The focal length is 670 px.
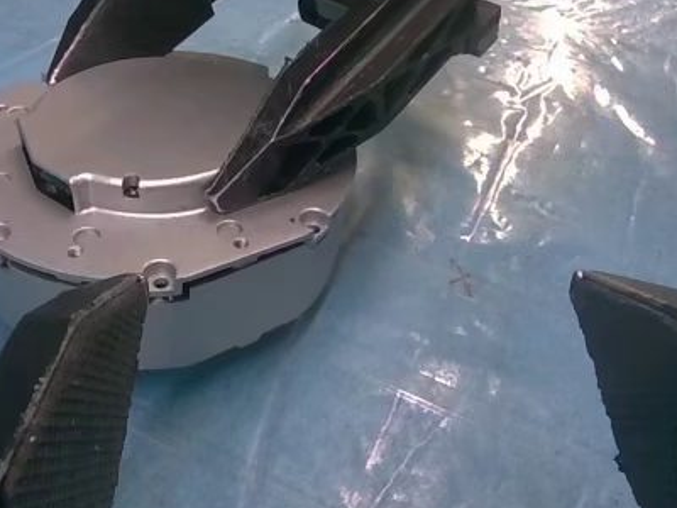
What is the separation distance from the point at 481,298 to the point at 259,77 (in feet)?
0.274

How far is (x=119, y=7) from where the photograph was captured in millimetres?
155

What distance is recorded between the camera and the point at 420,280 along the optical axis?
18.6cm

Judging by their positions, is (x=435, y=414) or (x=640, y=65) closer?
(x=435, y=414)

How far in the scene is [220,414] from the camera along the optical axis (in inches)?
5.76

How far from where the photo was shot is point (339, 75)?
13.1 centimetres

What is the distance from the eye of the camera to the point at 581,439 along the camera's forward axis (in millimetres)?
156

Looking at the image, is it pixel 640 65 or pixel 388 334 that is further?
pixel 640 65

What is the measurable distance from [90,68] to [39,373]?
4.29 inches

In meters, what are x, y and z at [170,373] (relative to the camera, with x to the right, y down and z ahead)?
(-0.039, 0.028, 0.151)

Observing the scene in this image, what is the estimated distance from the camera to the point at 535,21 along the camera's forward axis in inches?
12.60

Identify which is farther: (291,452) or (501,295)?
(501,295)

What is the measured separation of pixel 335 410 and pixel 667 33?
0.924 ft

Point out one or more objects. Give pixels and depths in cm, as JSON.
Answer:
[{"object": "motor housing", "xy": [253, 315], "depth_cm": 13.8}]

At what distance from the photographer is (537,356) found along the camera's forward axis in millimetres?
172

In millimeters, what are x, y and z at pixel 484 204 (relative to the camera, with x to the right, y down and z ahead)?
(46, -16, 214)

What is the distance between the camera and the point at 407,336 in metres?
0.170

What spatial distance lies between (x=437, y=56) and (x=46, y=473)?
119 mm
